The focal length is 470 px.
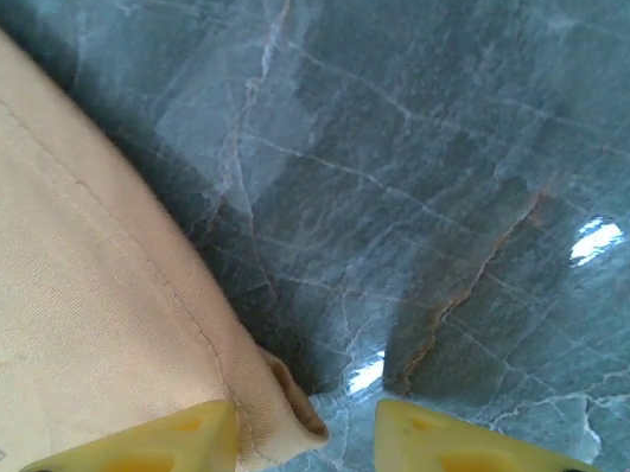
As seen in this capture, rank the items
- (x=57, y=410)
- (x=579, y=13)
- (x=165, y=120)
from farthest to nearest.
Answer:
1. (x=57, y=410)
2. (x=165, y=120)
3. (x=579, y=13)

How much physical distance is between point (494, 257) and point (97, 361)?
0.290ft

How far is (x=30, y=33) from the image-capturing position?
3.18 inches

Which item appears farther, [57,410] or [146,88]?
[57,410]

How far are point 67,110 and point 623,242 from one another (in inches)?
3.77

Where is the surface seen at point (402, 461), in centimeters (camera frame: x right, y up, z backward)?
(1.3, -3.5, -7.0)

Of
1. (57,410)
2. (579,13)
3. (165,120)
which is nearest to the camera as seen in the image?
(579,13)

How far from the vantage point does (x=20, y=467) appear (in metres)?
0.134

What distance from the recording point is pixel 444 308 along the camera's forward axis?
8.6 centimetres

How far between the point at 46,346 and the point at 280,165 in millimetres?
74

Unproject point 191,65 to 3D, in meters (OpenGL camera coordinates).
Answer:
(-0.021, 0.028, -0.077)

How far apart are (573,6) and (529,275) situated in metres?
0.041

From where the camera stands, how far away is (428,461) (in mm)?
66

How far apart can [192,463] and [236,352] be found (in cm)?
2.8

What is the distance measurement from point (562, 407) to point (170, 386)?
0.267 ft

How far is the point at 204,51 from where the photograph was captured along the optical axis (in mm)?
75

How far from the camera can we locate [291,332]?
9.7 centimetres

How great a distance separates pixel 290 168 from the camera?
8.1 cm

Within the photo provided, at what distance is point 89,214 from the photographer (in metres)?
0.088

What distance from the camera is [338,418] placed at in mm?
104

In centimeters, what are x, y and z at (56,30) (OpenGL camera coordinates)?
(-4.5, 3.6, -8.0)

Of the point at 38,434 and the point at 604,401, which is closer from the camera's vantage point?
the point at 604,401

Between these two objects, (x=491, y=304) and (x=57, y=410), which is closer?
(x=491, y=304)
